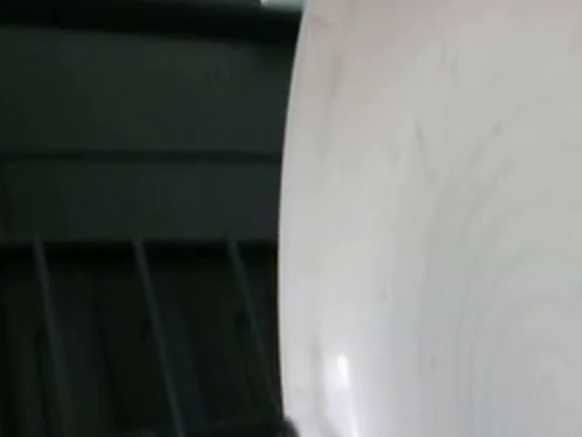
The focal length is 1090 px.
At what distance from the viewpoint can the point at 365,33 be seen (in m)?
0.200

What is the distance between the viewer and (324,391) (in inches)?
9.34

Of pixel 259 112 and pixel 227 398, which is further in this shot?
pixel 259 112

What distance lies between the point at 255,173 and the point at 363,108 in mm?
186

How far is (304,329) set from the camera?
0.792 ft

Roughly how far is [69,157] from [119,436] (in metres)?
0.106

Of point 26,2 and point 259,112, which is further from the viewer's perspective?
point 259,112

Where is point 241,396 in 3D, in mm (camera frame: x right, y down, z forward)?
(-15, 55, 338)

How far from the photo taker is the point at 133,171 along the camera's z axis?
385mm

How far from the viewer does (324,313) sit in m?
0.239

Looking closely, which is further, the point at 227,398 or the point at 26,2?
the point at 227,398

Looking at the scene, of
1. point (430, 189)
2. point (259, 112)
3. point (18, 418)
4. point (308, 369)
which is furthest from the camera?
point (259, 112)

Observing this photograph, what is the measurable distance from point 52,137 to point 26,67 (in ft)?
0.104

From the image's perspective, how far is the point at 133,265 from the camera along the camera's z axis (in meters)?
0.356

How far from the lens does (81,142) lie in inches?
15.22

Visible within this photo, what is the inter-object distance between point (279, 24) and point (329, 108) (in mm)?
62

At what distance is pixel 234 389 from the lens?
339 millimetres

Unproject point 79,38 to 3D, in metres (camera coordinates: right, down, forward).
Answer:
(-0.076, -0.065, 0.415)

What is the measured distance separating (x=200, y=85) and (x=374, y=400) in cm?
21.3

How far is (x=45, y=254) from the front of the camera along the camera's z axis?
1.154ft

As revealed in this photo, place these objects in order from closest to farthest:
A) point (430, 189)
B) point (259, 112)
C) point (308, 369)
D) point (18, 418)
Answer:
point (430, 189), point (308, 369), point (18, 418), point (259, 112)

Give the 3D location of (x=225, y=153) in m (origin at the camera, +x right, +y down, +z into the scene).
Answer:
(-0.023, -0.023, 0.398)

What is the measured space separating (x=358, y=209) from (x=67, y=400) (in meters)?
0.136
